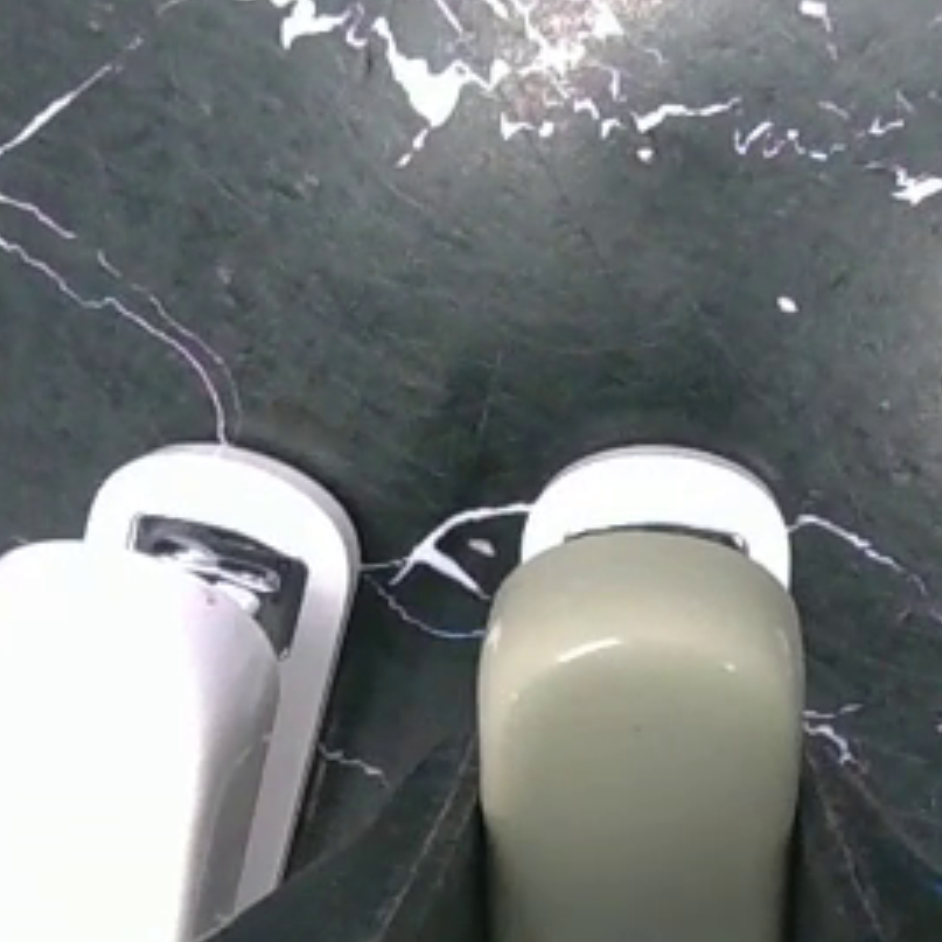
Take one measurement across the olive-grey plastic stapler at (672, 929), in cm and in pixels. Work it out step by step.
Physical span ≈ 2.6 cm
Opposite edges: (492, 929), (782, 929)
Span in the image = 782 - 492 = 290 px
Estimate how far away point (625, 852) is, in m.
0.119
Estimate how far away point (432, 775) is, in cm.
12.8
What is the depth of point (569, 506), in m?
0.153
